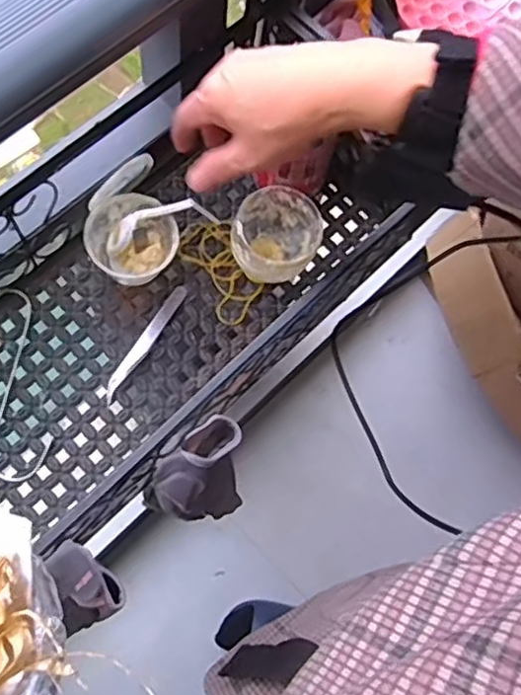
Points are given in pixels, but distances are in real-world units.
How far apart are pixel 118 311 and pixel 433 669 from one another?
1.272 feet

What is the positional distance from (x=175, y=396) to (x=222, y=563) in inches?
37.13

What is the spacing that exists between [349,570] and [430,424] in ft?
1.459

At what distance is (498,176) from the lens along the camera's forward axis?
0.348 meters

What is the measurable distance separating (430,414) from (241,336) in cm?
121.3

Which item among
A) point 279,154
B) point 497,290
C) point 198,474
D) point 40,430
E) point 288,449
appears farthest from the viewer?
point 288,449

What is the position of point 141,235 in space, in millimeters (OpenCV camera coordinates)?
(-97, -91, 528)

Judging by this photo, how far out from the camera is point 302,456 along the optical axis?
1461 millimetres

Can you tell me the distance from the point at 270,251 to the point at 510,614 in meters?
0.368

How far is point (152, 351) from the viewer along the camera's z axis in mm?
522

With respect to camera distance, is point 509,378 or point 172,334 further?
point 509,378

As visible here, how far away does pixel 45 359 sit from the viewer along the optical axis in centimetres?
51.5

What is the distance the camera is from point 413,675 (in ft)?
0.731

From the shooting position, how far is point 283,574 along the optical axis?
1.372 metres

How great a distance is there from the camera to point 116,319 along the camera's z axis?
533 millimetres

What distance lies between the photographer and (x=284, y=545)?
1.392 meters

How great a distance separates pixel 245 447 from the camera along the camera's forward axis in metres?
1.415

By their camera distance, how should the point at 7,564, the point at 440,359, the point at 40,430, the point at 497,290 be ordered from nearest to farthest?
the point at 7,564 → the point at 40,430 → the point at 497,290 → the point at 440,359

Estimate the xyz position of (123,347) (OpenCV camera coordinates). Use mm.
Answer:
(-112, 0, 524)

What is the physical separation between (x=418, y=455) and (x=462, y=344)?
402mm

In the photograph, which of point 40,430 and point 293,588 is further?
point 293,588

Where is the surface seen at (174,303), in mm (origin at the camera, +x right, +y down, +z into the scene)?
(-72, -36, 539)

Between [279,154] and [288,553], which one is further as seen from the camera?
[288,553]
